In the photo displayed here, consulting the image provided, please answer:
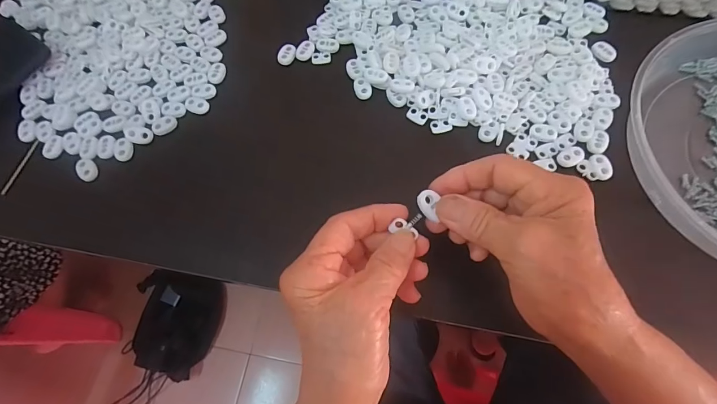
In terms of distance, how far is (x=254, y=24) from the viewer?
39.4cm

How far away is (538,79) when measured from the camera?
0.351m

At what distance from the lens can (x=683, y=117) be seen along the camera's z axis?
33.2 cm

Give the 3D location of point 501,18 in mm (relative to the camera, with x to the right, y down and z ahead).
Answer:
(140, -179, 377)

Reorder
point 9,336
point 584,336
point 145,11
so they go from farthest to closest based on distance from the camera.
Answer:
point 9,336, point 145,11, point 584,336

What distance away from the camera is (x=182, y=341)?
948 mm

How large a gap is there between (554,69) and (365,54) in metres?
0.174

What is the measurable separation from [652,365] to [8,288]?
1008mm

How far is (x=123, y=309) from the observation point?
41.72 inches

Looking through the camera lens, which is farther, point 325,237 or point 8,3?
point 8,3

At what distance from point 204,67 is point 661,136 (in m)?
0.416

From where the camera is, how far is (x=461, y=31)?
1.203 ft

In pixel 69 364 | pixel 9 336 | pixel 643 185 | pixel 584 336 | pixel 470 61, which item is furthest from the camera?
pixel 69 364

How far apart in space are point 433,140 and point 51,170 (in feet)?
1.133

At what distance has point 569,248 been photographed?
19.4 centimetres

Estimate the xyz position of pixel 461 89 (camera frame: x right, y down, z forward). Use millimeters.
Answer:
(92, -100, 341)

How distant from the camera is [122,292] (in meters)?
1.070

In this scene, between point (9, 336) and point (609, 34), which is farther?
point (9, 336)

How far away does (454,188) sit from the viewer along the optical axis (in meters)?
0.243

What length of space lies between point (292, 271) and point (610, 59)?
353 mm

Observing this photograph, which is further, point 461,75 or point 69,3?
point 69,3

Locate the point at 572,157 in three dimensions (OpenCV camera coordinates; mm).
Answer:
(178, -37, 319)

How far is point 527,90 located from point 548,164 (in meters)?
0.073
